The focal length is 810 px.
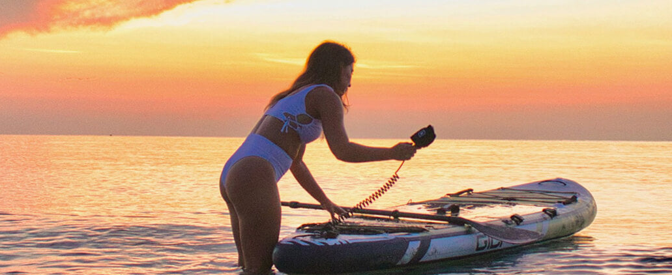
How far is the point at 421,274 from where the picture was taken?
9.76 m

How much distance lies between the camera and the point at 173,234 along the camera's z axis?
46.8 feet

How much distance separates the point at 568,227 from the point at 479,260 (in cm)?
328

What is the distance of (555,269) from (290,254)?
3.65 metres

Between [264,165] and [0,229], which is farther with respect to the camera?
[0,229]

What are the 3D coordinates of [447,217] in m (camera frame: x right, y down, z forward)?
(1.48, 1.06, 10.76)

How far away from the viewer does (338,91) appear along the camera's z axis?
7.77 meters

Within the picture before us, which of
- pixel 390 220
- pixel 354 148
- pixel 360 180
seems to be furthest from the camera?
pixel 360 180

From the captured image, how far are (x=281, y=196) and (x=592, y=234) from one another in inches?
515

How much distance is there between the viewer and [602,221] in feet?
55.1

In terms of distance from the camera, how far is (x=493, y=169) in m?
44.3

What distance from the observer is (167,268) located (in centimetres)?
1042

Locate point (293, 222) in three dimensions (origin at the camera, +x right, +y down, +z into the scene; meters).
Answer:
(-0.80, 1.62, 15.69)

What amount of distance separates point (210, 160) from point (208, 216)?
1760 inches

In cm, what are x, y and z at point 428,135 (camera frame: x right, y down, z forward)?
(85, -2, 742)

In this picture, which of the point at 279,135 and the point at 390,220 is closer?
the point at 279,135

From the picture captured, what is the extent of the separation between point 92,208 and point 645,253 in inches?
507

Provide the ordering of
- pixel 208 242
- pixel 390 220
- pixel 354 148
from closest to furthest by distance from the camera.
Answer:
pixel 354 148
pixel 390 220
pixel 208 242

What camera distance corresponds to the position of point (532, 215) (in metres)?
12.8

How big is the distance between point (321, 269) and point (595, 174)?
105 ft

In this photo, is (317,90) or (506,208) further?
(506,208)

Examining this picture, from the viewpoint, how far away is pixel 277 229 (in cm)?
831

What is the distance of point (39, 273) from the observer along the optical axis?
9.99 metres
